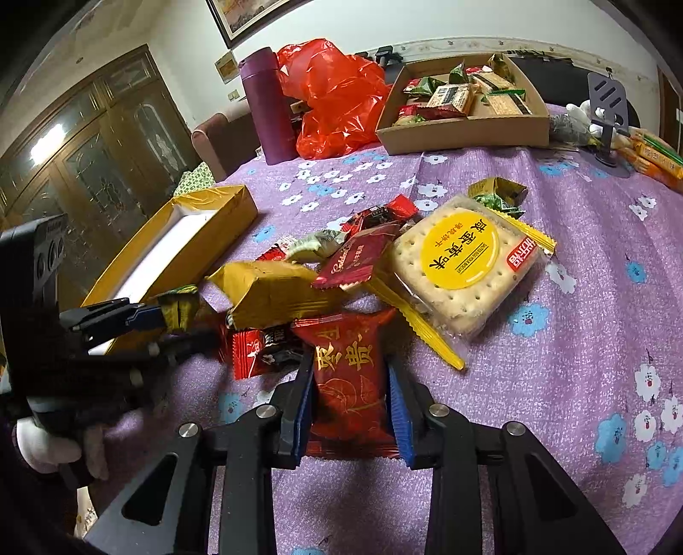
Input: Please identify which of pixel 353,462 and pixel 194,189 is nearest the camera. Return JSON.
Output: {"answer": "pixel 353,462"}
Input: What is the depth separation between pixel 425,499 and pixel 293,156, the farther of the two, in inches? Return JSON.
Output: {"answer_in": 12.8}
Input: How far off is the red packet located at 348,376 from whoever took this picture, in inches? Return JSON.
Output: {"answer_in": 4.0}
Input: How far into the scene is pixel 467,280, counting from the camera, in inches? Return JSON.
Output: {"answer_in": 4.9}
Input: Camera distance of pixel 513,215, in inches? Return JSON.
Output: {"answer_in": 5.9}
